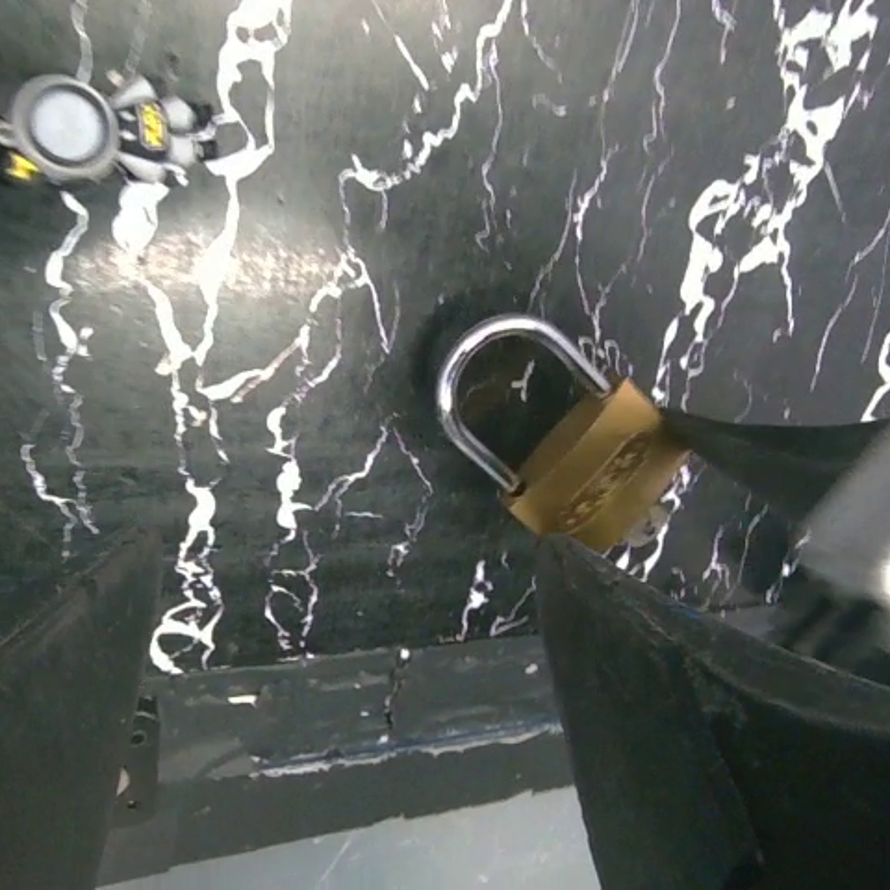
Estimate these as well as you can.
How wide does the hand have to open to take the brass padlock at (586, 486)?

Approx. 60 mm

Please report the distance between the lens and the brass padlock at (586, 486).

Approx. 309 mm

